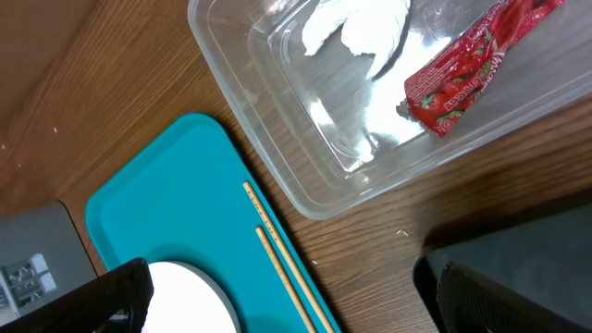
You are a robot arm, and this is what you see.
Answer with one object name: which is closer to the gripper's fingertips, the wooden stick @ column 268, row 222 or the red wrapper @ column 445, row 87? The red wrapper
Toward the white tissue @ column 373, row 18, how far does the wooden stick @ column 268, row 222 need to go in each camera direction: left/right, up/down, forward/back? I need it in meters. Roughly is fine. 0.09 meters to the right; 0.18 meters up; 0.09 meters back
